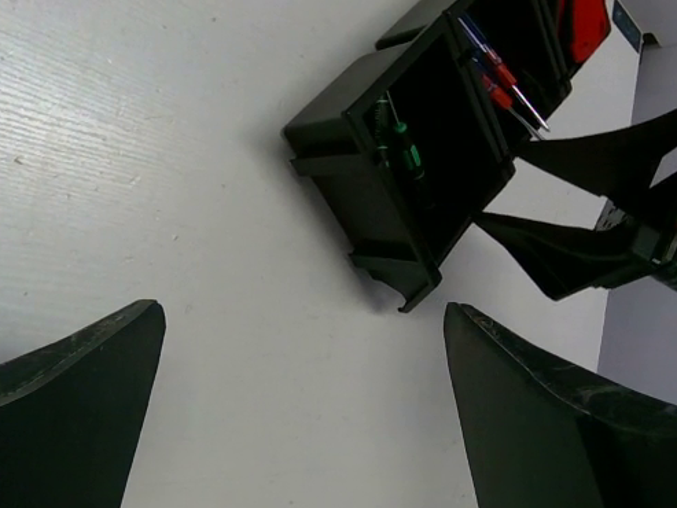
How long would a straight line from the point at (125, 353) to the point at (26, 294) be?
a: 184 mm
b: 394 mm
a: 184 mm
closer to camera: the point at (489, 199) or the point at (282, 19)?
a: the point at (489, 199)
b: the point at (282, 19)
b: the point at (282, 19)
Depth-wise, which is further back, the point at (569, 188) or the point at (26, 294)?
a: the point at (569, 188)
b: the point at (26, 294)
a: the point at (569, 188)
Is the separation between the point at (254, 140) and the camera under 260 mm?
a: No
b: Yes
a: No
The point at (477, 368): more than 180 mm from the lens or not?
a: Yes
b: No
b: No
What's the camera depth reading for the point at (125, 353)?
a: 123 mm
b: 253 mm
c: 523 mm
a: 123 mm
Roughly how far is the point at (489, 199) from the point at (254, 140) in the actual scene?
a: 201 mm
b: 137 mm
a: 201 mm
